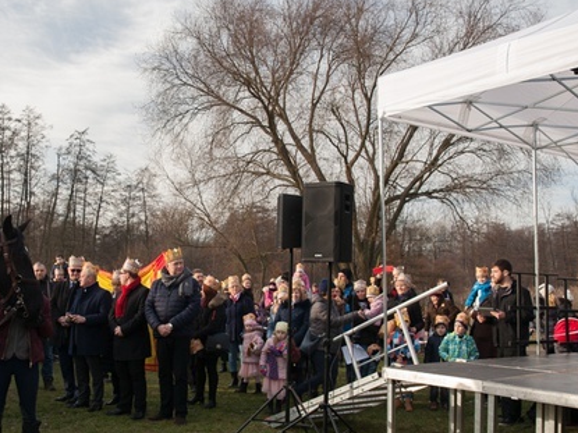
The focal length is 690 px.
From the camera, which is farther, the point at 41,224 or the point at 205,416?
the point at 41,224

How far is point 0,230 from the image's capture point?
5.56m

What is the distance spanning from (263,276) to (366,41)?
971 cm

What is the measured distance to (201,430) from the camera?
7.99 meters

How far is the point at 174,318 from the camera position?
834cm

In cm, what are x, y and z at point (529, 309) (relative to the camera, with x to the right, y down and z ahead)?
(312, 123, 927)

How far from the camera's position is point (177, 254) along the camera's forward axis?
28.9 feet

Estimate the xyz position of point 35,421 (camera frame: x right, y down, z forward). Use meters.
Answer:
(-2.25, 1.82, 5.83)

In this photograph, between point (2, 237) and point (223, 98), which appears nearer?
point (2, 237)

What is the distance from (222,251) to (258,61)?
8.66 meters

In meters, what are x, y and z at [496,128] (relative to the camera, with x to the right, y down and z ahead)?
(2.63, -1.11, 9.17)

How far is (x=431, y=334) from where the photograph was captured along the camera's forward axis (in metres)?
11.2

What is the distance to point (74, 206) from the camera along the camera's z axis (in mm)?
40484

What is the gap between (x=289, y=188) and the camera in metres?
24.9

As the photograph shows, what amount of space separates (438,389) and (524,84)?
4742mm

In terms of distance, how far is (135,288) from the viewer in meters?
9.01

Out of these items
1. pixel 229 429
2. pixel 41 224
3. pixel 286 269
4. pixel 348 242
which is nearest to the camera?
pixel 348 242

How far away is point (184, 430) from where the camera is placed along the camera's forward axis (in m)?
7.96

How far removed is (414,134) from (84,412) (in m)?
18.0

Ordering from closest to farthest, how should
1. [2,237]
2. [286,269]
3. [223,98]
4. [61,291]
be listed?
1. [2,237]
2. [61,291]
3. [223,98]
4. [286,269]

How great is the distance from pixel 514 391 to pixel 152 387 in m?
7.41

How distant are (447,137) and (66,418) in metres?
18.3

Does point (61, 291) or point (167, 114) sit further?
point (167, 114)
